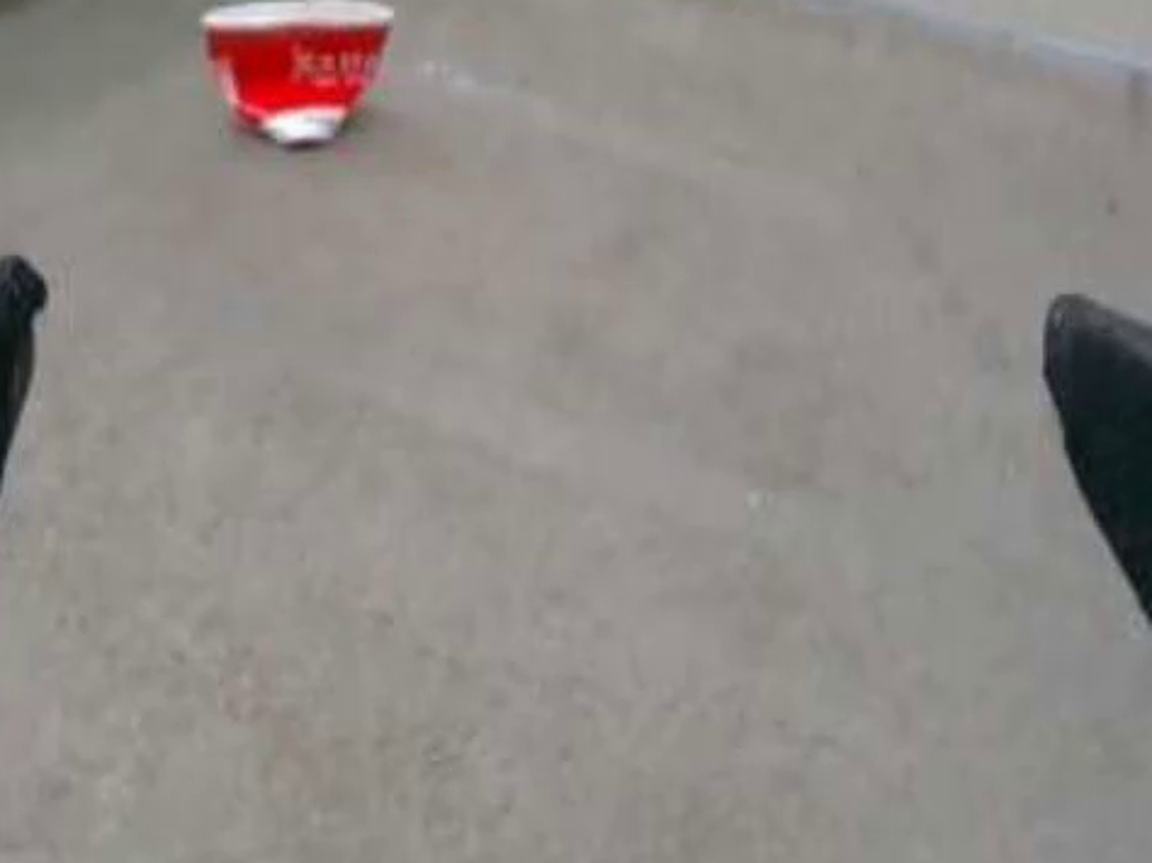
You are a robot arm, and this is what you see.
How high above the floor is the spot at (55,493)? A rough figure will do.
0 in.

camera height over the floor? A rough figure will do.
15 in.

